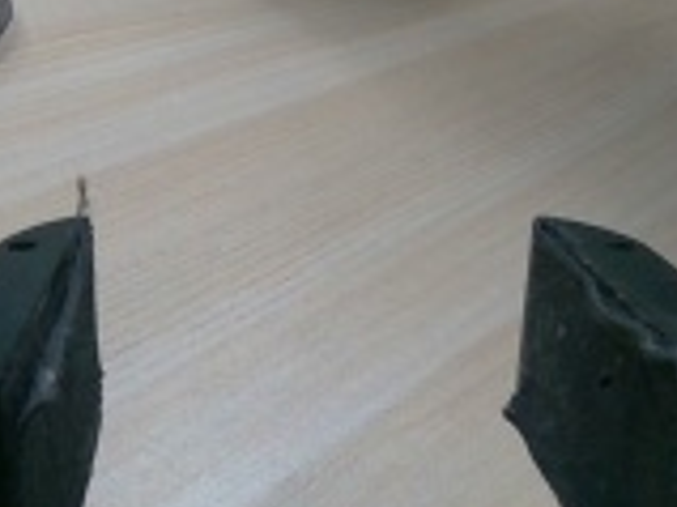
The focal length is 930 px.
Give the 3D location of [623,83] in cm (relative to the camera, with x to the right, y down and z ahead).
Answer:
(9.1, -5.6, 30.9)

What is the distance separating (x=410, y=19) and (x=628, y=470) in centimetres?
23.4

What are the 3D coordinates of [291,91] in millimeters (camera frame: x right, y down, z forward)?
(-13, -44, 249)

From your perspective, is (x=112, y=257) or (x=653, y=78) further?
(x=653, y=78)

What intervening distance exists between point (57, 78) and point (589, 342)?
0.169 m

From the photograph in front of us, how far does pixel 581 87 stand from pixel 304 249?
0.444 feet

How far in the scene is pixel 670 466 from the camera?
0.078 meters

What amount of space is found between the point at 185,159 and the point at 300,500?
0.295ft

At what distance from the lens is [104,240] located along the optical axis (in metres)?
0.188

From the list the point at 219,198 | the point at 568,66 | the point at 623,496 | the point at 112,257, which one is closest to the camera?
the point at 623,496

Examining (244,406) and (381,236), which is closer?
(244,406)

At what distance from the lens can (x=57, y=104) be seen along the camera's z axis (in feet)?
0.706

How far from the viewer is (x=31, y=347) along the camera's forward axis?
7.6 cm

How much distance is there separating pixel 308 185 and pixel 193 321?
0.182 ft

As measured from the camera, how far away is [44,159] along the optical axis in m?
0.200

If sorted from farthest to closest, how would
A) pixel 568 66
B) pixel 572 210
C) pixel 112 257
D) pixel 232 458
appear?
1. pixel 568 66
2. pixel 572 210
3. pixel 112 257
4. pixel 232 458

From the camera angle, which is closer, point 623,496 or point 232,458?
point 623,496

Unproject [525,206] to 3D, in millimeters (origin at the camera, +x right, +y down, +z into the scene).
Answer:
(47, -12, 243)

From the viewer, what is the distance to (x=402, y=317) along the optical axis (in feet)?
0.656

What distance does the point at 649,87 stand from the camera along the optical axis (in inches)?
12.30

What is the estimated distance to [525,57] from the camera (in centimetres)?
30.2

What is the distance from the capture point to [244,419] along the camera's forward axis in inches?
6.62

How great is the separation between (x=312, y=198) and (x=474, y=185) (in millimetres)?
48
